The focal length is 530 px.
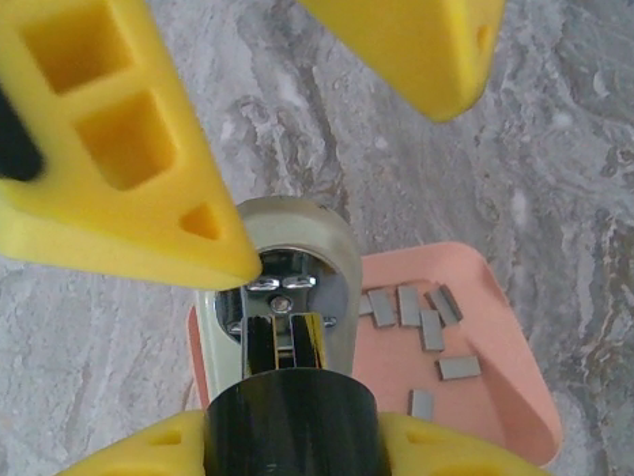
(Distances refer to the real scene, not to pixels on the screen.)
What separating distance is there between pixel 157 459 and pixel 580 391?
340 millimetres

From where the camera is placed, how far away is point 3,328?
285mm

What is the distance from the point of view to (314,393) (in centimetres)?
7.6

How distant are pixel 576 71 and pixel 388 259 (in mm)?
314

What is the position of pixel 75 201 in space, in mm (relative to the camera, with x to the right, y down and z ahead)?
(-27, -4, 59)

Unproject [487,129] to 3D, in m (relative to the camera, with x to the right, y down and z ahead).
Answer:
(0.138, -0.087, 0.437)

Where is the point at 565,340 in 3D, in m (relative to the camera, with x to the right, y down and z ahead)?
(0.165, 0.069, 0.361)

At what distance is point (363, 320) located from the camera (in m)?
0.333

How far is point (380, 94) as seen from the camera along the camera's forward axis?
43.0 cm

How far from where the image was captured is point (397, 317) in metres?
0.339

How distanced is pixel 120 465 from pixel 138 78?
5.0cm

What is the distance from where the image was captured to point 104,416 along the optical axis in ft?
0.905

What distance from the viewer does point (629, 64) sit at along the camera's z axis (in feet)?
1.705

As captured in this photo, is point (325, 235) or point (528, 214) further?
point (528, 214)

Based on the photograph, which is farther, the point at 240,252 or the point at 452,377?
the point at 452,377

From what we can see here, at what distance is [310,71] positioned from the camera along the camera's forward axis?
42.5 centimetres

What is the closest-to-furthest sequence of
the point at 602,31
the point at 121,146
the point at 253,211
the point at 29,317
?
the point at 121,146, the point at 253,211, the point at 29,317, the point at 602,31

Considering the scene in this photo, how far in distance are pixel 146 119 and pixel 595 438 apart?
358mm

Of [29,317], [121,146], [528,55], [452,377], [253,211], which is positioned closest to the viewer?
[121,146]

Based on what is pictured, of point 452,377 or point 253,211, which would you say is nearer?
point 253,211

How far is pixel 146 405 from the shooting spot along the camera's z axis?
28.3 cm

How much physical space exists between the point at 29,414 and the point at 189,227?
0.254 m

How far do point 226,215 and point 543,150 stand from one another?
1.384 feet
